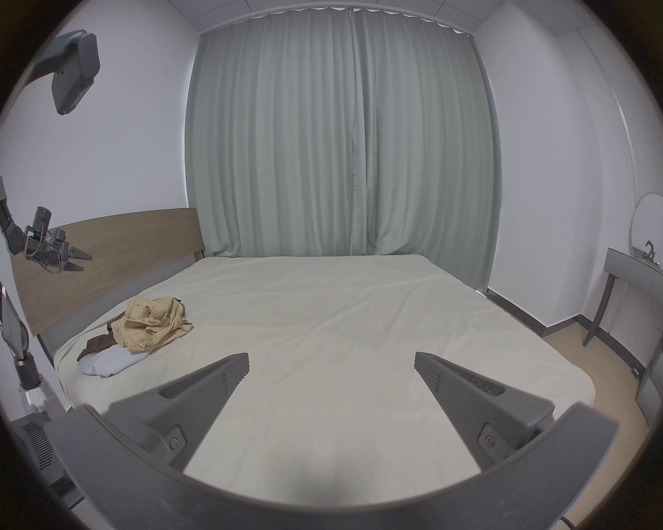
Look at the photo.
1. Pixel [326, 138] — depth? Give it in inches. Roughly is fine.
48 in
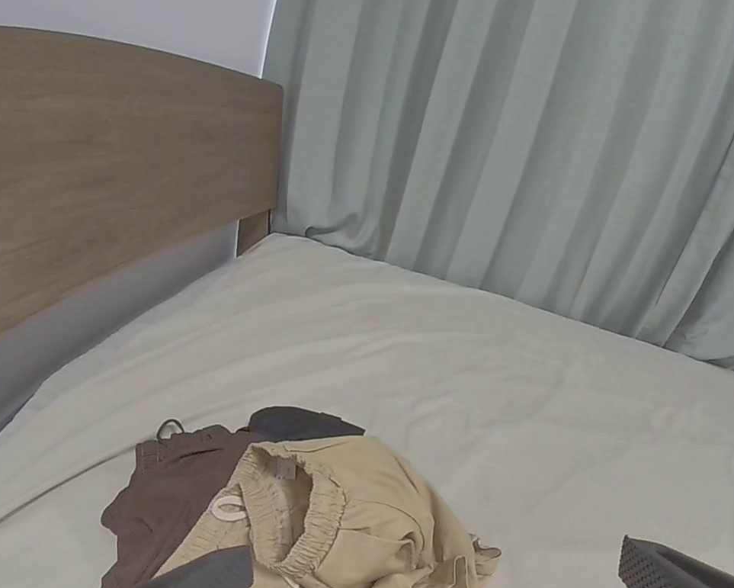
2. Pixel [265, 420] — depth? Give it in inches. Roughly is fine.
20 in
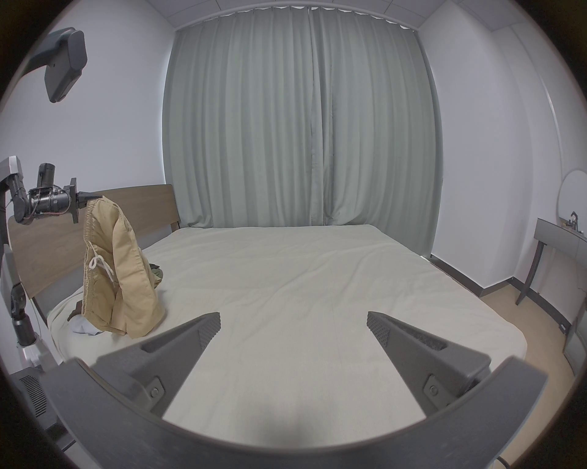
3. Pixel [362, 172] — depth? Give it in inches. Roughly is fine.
51 in
